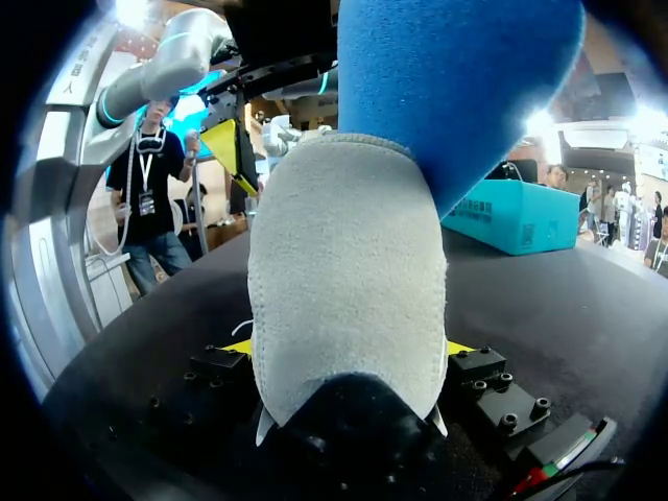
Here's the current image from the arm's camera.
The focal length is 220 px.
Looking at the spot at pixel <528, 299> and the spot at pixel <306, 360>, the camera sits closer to the spot at pixel <306, 360>.
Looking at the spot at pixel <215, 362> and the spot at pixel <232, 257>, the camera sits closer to the spot at pixel <215, 362>.
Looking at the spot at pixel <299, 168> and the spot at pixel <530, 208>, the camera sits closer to the spot at pixel <299, 168>.
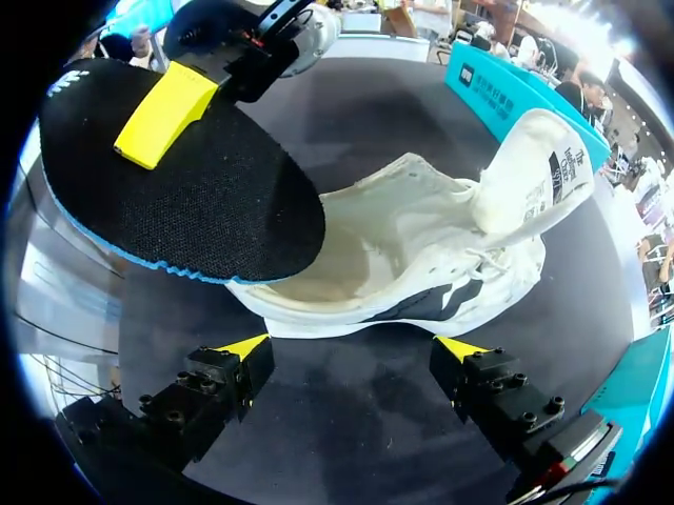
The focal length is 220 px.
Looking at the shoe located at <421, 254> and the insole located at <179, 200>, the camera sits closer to the insole.
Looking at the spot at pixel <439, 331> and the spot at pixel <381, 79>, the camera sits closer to the spot at pixel <439, 331>.
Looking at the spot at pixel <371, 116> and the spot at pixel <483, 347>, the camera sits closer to the spot at pixel <483, 347>.
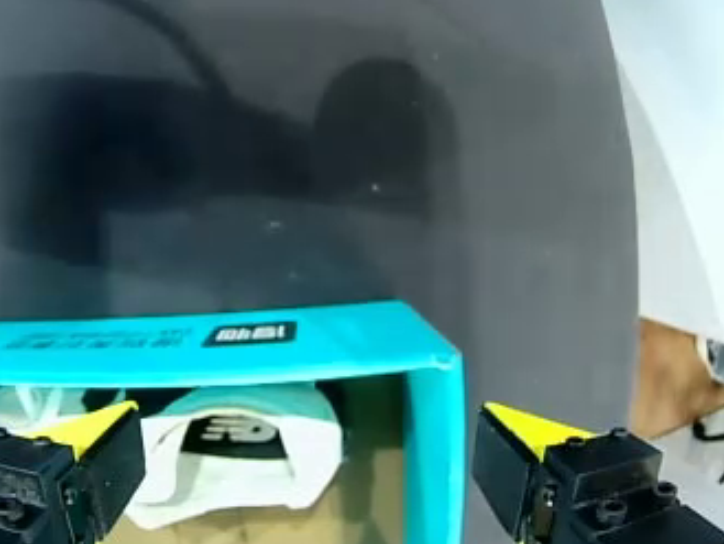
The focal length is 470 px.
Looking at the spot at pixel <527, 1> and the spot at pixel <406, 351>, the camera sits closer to the spot at pixel <406, 351>.
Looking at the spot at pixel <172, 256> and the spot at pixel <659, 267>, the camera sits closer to the spot at pixel <172, 256>.
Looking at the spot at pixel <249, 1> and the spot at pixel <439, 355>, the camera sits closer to the spot at pixel <439, 355>.
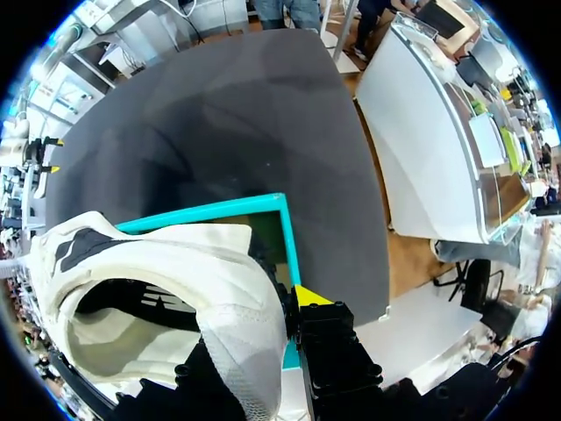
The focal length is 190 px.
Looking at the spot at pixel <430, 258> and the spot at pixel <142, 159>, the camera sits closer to the spot at pixel <142, 159>.
